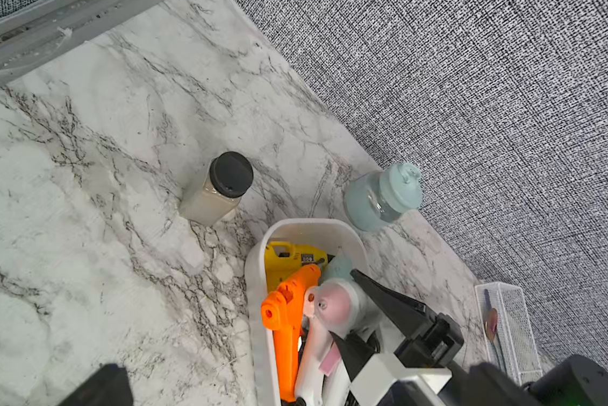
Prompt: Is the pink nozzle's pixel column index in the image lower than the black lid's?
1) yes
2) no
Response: 2

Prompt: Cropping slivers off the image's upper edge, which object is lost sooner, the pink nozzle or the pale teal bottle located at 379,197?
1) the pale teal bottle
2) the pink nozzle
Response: 1

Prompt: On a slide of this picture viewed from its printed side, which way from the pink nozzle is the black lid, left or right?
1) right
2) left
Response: 2

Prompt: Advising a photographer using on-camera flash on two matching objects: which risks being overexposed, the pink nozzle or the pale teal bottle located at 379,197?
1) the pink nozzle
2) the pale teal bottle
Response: 1

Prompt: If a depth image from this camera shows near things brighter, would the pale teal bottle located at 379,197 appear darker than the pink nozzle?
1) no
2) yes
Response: 2

